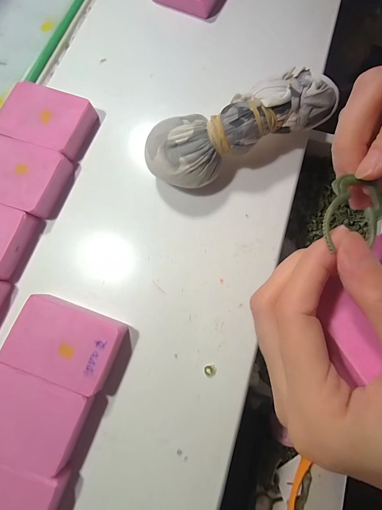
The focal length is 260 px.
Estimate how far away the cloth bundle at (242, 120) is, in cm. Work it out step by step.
Endpoints: (146, 166), (338, 90)
Physical span ≈ 16.6 cm
Apparent span = √((338 − 146)² + (166 − 90)²) = 206 px
Distance from the camera = focal length × physical span / apparent span = 260 × 16.6 / 206 = 21.0 cm
